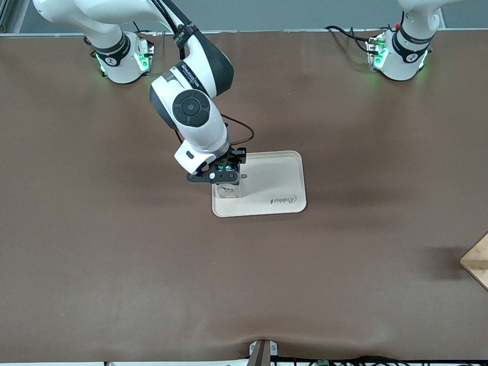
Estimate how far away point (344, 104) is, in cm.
123.6
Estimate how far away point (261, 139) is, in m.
1.190
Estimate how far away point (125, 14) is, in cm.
63.0
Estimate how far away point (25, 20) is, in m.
2.449
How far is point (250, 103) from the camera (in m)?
1.234
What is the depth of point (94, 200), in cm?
112.6
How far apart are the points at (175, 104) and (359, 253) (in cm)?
72.9
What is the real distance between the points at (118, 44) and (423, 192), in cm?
113.4
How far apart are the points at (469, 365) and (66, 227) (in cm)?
127.7
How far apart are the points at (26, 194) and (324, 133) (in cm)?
104.2
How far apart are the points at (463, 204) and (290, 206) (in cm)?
55.9
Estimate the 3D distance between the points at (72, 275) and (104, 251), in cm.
11.4
